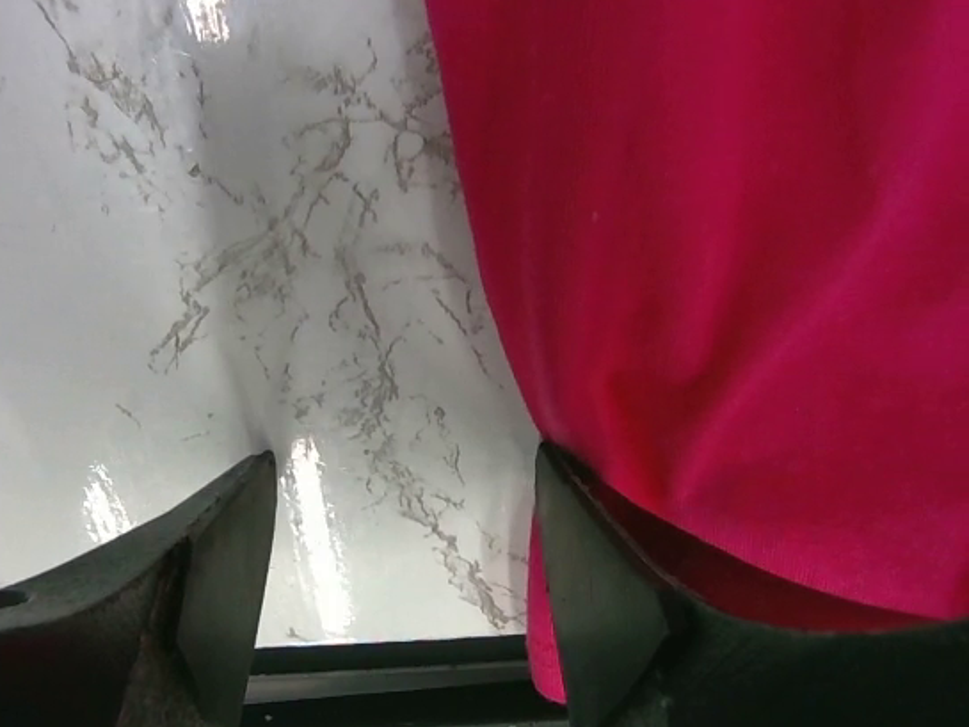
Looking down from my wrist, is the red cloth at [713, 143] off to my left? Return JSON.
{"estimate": false}
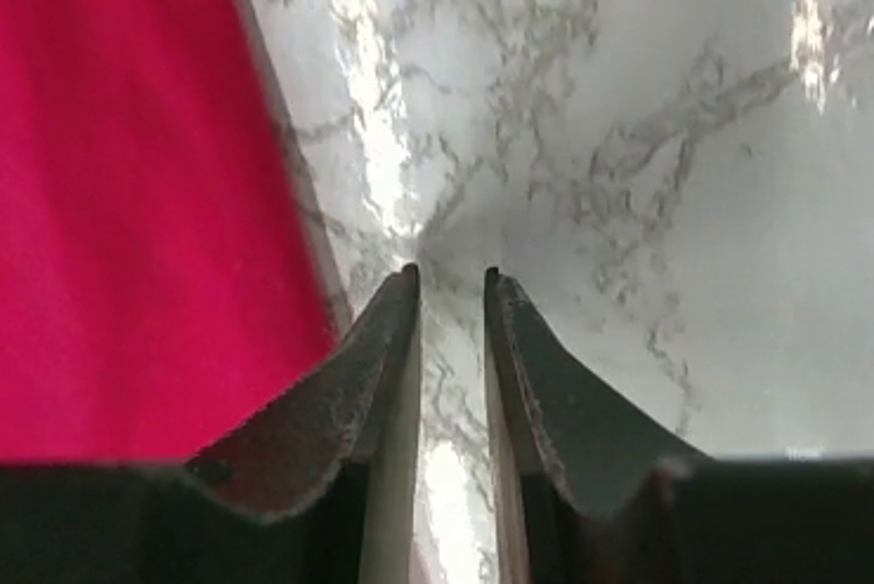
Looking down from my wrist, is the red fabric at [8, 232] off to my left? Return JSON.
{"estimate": true}
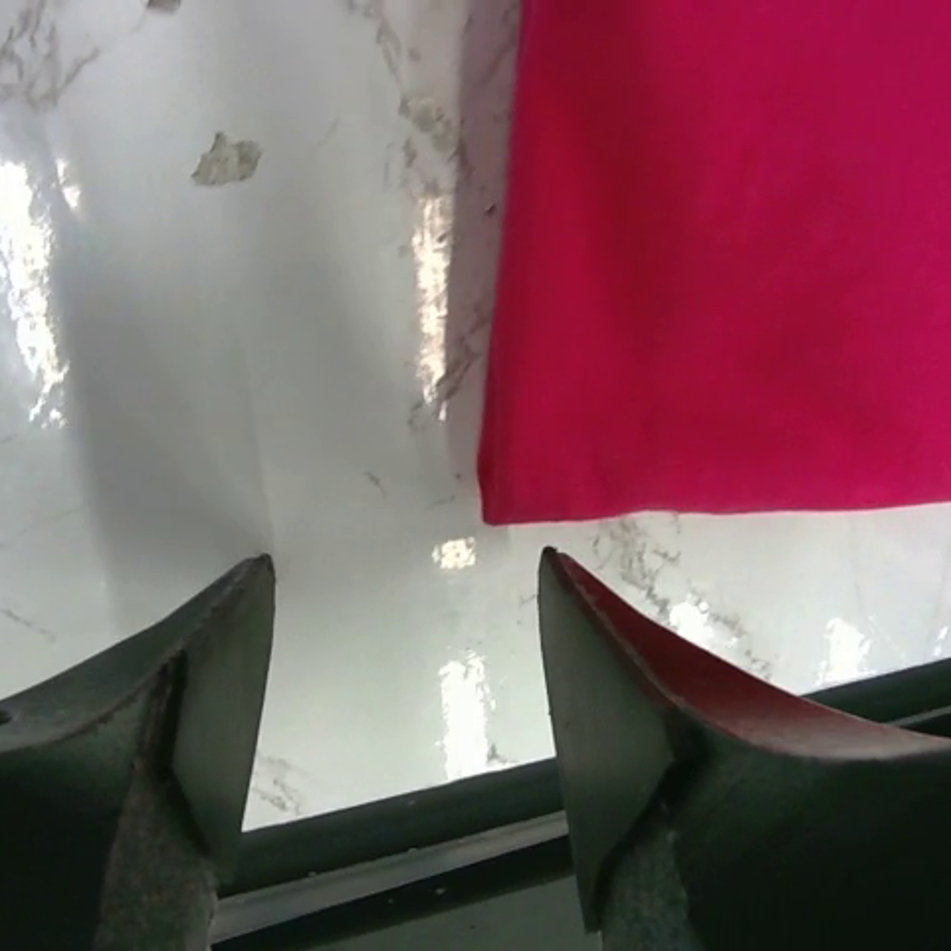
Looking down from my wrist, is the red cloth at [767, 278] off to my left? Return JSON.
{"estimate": false}
